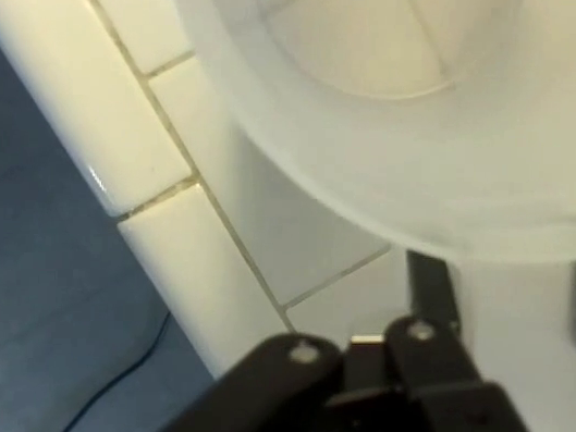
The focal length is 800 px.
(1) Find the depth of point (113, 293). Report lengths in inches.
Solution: around 51.9 in
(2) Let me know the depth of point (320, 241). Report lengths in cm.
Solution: around 34.1 cm
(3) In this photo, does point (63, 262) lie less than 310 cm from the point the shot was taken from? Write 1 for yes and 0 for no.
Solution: 1
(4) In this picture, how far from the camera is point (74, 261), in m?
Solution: around 1.305 m
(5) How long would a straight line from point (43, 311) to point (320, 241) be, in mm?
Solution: around 1067 mm
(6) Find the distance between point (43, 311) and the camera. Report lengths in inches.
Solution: around 52.0 in
